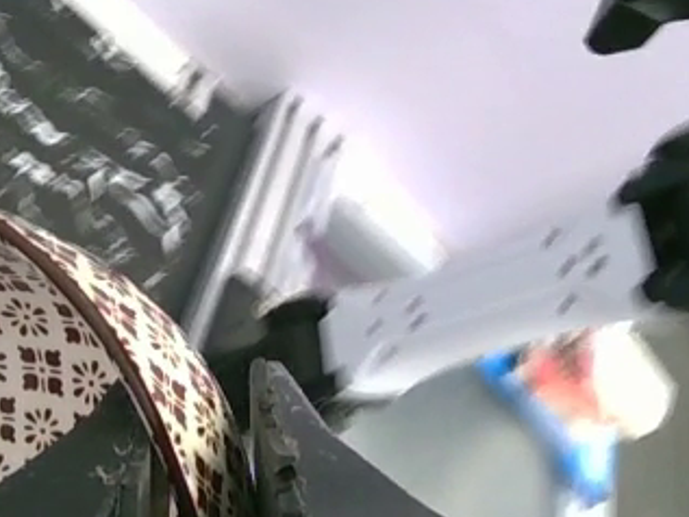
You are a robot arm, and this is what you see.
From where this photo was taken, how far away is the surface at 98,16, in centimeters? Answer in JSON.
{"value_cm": 67.1}

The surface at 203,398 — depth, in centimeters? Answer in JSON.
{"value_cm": 11.6}

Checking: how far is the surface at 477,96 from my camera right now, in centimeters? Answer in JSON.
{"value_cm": 78.7}

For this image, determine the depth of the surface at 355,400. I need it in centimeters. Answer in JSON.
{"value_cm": 52.6}

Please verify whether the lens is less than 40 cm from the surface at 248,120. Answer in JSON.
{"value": false}

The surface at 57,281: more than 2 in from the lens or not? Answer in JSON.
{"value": true}

